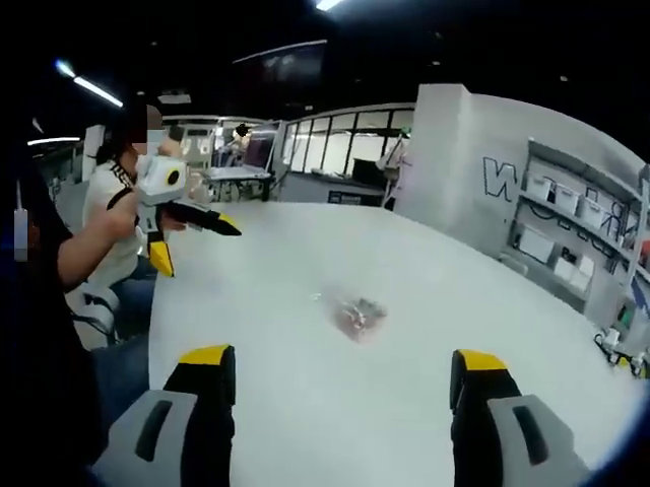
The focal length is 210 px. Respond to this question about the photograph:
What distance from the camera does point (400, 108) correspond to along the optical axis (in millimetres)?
3144

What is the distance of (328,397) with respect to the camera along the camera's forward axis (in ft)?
0.619

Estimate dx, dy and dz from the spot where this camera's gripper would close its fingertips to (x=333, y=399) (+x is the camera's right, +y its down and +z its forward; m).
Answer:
(-0.015, 0.099, 0.059)

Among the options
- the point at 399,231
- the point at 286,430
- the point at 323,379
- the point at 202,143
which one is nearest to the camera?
the point at 286,430

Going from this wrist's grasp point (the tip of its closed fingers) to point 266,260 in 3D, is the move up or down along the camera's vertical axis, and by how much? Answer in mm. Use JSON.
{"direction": "up", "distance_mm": 38}

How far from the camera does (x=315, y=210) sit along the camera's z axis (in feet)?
3.123

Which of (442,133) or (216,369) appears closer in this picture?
(216,369)

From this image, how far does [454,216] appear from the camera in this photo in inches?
89.14

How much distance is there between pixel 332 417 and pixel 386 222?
938 millimetres

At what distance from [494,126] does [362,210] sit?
2.096 m

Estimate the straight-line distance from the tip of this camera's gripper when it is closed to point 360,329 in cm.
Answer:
18.4

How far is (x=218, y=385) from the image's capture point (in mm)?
64

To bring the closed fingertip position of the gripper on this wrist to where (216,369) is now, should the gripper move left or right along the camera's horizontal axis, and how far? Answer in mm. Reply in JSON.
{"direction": "left", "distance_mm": 64}

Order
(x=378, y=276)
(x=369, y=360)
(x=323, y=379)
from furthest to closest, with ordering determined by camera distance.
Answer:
(x=378, y=276)
(x=369, y=360)
(x=323, y=379)

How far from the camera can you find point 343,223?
0.831 metres

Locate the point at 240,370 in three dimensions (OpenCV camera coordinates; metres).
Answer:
(-0.106, 0.131, 0.192)

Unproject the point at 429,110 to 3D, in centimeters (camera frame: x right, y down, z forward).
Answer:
(123.4, -190.3, 220.9)

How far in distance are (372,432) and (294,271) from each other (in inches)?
12.81

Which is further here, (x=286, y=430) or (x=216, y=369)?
(x=286, y=430)

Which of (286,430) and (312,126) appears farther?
(312,126)

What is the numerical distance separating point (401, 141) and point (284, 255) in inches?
109.93

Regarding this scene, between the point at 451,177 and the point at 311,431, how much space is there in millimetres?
2688

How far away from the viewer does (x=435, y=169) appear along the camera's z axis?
7.740 feet

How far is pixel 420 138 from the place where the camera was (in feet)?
7.946

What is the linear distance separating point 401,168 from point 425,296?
2650mm

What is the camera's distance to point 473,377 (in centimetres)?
6.7

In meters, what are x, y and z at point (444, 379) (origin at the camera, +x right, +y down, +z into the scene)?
(0.143, 0.171, 0.223)
